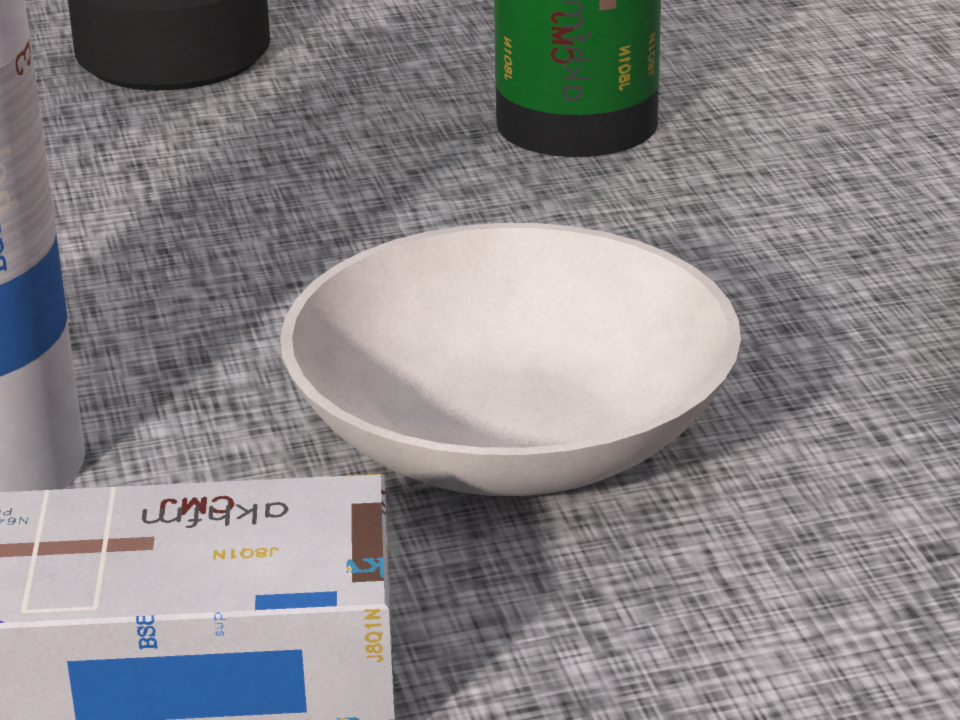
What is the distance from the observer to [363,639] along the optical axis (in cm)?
45.4

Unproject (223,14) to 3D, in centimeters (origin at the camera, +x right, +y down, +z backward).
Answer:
(-8.7, -11.8, -75.5)

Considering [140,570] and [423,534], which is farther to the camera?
[423,534]

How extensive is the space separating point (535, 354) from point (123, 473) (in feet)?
0.379

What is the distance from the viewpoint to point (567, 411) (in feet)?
1.884

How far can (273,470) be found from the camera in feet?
1.840

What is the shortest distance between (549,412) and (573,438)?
1.4cm

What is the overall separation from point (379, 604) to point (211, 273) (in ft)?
0.728

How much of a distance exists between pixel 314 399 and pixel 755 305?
0.509 ft

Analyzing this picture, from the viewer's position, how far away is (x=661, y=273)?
1.929 feet

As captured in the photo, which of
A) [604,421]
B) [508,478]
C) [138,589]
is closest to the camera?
[138,589]

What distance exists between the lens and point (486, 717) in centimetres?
47.7

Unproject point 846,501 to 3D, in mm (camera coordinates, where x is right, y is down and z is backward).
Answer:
(90, 35, -544)

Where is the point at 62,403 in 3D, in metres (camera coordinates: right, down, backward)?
(-0.103, 0.011, -0.547)

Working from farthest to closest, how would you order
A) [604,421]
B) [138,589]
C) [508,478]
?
1. [604,421]
2. [508,478]
3. [138,589]

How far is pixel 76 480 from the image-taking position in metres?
0.559

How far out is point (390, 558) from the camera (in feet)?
1.730

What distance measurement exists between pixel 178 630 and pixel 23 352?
10.7cm

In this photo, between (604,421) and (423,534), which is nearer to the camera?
(423,534)

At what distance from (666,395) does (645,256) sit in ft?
0.143

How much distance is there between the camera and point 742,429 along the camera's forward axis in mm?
573

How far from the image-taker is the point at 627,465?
1.734 ft

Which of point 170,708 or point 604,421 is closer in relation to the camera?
point 170,708
